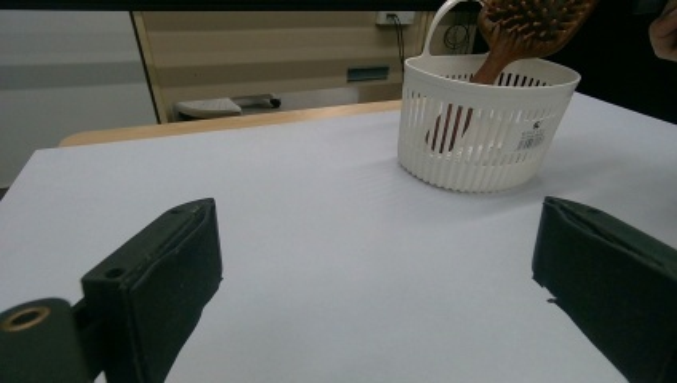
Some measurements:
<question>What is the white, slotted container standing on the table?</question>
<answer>Basket</answer>
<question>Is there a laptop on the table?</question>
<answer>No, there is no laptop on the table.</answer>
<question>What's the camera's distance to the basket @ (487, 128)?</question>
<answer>Around 27.8 cm</answer>
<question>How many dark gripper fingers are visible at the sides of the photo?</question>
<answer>Two</answer>
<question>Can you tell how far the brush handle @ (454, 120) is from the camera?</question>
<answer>Around 28.4 cm</answer>
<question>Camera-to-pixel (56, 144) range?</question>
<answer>Around 119.2 cm</answer>
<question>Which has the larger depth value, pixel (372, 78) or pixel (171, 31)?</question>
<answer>Pixel (372, 78)</answer>
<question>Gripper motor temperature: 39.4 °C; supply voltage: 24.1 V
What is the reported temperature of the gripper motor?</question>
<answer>39.4 °C</answer>
